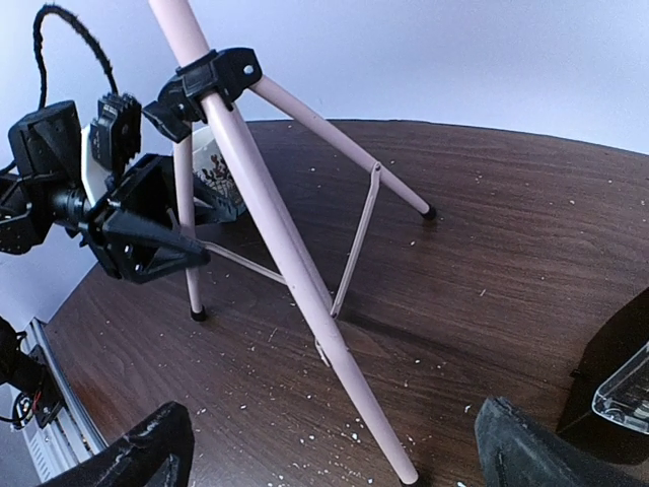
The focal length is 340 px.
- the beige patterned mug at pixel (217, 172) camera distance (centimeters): 48.9
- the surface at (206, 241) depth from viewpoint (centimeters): 53.3
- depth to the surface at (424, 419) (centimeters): 26.5
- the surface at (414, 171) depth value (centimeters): 50.0
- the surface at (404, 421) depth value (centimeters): 26.9
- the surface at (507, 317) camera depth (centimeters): 30.4
